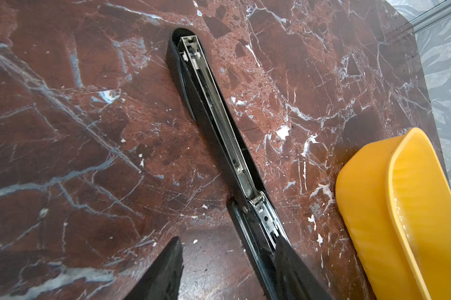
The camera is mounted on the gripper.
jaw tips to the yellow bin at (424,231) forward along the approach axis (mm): 127
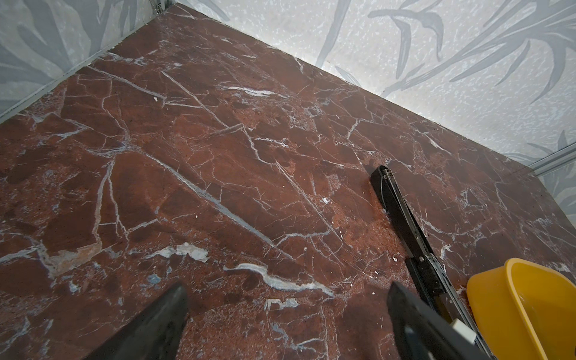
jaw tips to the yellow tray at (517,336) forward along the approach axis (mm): 68
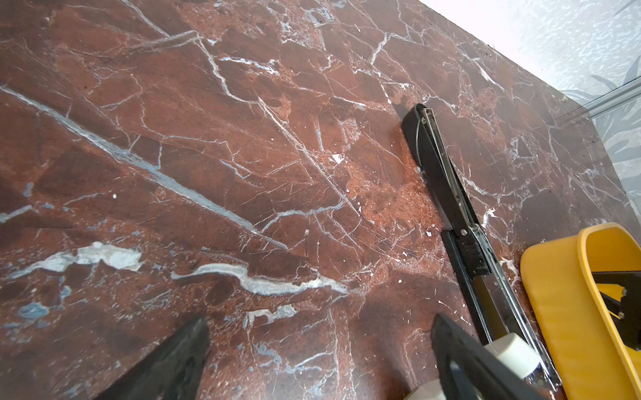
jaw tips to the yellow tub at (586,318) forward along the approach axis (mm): 81
